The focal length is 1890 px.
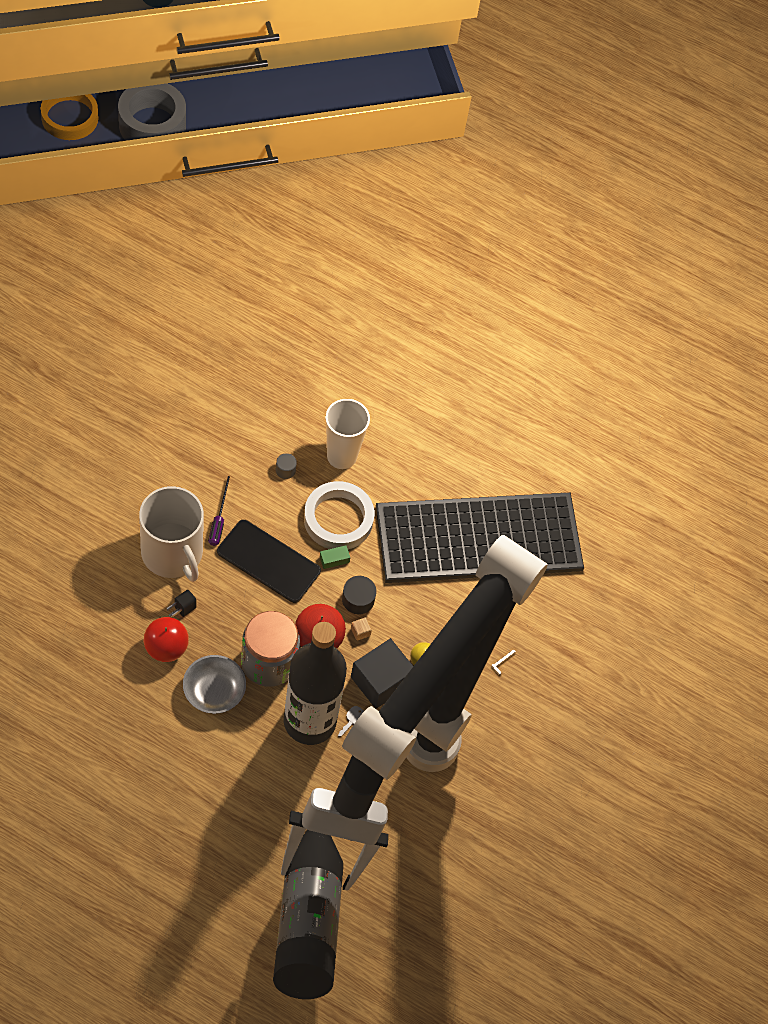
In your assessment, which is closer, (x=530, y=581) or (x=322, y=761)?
(x=530, y=581)

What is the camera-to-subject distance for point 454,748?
2655mm

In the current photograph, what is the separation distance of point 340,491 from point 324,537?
8.5 centimetres

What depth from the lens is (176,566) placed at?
2746mm

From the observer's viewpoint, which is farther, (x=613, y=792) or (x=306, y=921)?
(x=613, y=792)

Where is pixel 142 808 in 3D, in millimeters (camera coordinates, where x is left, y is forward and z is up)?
(333, 2608, -409)

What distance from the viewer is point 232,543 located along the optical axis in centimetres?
280.4

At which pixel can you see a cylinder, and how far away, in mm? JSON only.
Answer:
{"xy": [286, 466], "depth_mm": 2853}

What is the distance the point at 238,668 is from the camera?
2.693 metres

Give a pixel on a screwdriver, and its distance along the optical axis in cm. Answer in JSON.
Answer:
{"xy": [218, 523], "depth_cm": 280.8}

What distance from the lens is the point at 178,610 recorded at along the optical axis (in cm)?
272.5

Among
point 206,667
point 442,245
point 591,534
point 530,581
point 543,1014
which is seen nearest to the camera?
point 530,581

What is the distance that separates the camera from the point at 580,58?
332.8 cm

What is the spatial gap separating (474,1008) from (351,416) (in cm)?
88.5

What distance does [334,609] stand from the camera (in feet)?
8.910

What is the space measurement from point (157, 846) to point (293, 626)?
35.5 cm

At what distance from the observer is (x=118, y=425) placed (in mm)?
2890

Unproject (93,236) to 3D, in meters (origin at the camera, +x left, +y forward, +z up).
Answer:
(0.469, 3.050, 0.444)

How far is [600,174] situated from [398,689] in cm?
125.2
